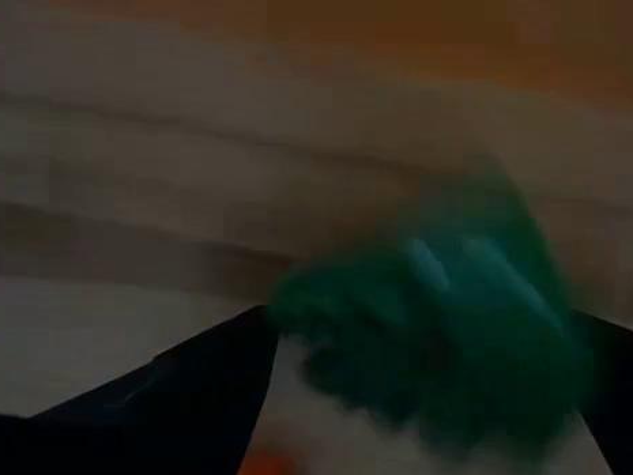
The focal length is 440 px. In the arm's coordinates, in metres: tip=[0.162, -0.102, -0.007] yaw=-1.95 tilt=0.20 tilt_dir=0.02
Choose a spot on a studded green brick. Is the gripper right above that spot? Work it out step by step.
Studded green brick: pixel (437, 334)
Going straight down, the gripper lands at: (423, 322)
Gap right in the image ≈ 0.003 m
Gap up in the image ≈ 0.002 m
Image right, in the arm's axes = (cos(yaw), sin(yaw)) = (cos(-1.95), sin(-1.95)) = (-0.370, -0.929)
Image up, in the arm's axes = (-sin(yaw), cos(yaw)) = (0.929, -0.370)
Move = gap right × image right + gap up × image up = 0.003 × (-0.370, -0.929) + 0.002 × (0.929, -0.370) = (0.001, -0.004) m
New position = tip + move = (0.162, -0.102) + (0.001, -0.004) = (0.163, -0.106) m
Distance to move = √(0.001² + (-0.004)²) = 0.004 m
Lined up (within 0.02 m)? 0.004 < 0.02, so yes
